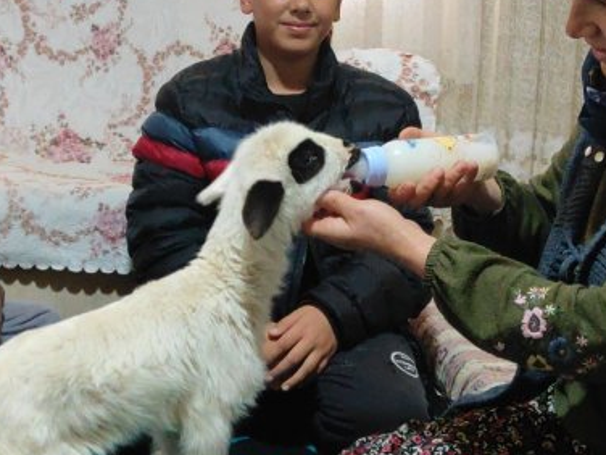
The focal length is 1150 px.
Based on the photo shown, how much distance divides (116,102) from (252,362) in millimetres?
2107

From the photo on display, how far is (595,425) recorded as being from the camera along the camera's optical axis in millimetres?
1887

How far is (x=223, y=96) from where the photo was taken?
116 inches

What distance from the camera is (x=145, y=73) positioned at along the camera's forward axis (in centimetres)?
389

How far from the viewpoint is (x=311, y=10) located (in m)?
2.87

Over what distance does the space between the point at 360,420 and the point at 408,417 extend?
118 mm

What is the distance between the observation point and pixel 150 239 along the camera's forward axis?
293 centimetres

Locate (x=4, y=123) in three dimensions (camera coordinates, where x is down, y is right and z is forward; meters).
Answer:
(-0.36, -1.03, 3.90)

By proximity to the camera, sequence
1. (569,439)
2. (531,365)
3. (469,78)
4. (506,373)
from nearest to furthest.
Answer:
1. (531,365)
2. (569,439)
3. (506,373)
4. (469,78)

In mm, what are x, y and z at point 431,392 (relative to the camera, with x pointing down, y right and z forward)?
(471, 362, 3293)

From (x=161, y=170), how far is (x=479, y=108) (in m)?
1.92

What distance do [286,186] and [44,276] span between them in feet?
5.28

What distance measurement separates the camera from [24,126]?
3897 mm

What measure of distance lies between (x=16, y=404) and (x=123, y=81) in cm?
235

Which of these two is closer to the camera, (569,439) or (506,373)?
(569,439)

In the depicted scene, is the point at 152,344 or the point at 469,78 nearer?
the point at 152,344

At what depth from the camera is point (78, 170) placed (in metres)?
3.63

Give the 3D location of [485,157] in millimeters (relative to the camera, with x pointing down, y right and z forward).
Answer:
(-122, 319, 2052)

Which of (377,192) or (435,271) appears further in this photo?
(377,192)

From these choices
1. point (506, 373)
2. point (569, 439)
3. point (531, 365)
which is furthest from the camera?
point (506, 373)

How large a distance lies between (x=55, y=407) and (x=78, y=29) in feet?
8.00

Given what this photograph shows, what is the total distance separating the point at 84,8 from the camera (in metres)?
3.93

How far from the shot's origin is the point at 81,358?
5.73 feet
